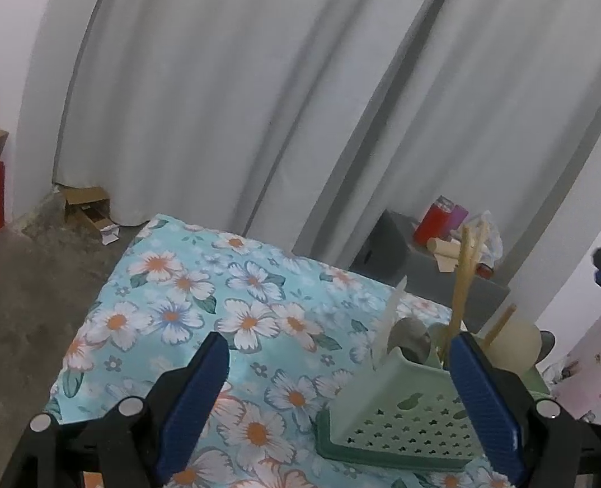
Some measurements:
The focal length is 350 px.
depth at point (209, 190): 1161mm
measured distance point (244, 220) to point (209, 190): 173mm
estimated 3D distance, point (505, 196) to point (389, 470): 1359mm
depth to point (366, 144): 1091mm
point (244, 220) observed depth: 1244mm
